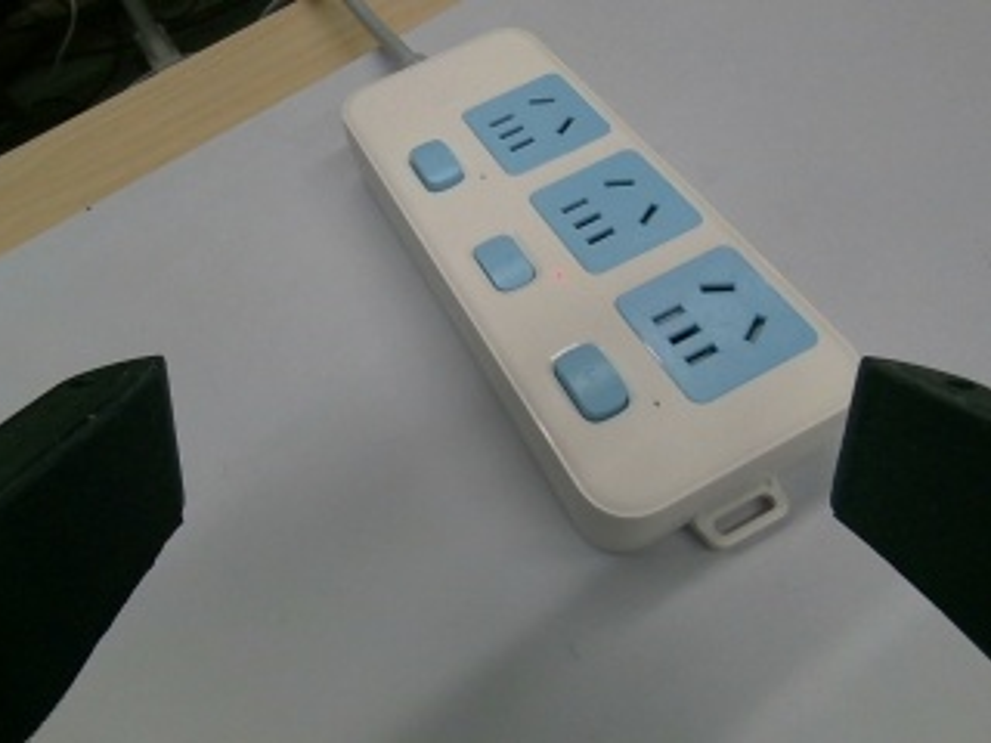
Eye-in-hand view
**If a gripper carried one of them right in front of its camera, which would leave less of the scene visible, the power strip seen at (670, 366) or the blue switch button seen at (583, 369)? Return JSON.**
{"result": "the power strip"}

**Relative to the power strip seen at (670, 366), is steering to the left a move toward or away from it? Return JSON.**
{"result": "away from"}

